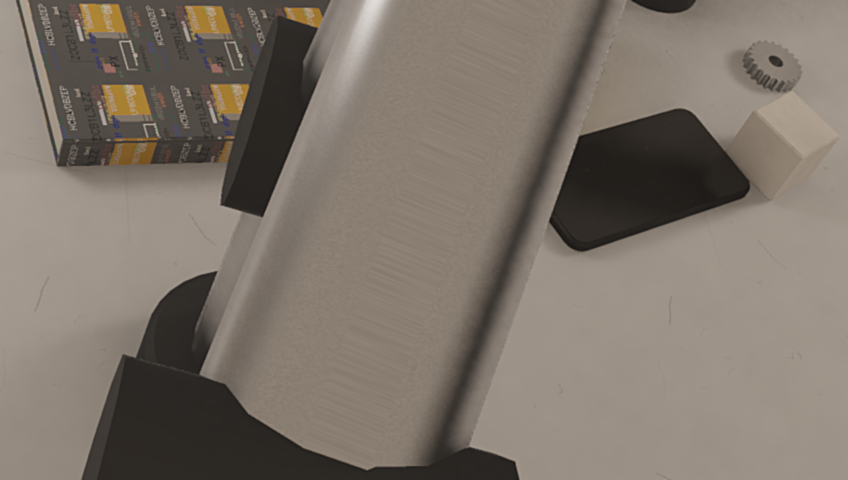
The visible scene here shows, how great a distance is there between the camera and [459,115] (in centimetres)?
36.5

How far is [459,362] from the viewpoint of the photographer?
359 millimetres

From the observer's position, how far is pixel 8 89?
2.989 ft

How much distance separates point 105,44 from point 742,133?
0.414 meters

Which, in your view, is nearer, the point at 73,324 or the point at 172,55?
the point at 73,324

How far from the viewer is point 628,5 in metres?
1.153

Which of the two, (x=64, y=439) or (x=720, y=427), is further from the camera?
(x=720, y=427)

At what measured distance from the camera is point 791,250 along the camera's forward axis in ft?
3.435

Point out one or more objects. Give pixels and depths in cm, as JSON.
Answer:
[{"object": "cube", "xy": [781, 145], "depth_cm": 104.6}, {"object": "phone", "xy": [642, 179], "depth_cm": 102.9}]

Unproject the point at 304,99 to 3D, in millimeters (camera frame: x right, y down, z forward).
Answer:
(-47, -56, 649)

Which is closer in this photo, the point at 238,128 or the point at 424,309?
the point at 424,309

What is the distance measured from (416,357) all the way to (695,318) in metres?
0.648

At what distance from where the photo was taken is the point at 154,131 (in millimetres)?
899

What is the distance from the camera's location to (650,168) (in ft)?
3.407

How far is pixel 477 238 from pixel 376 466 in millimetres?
56

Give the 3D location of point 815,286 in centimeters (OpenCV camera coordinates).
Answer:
(24.7, 2.9, 103.3)

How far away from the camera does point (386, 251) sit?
0.355 m

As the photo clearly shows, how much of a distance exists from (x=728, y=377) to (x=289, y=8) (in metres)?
0.345
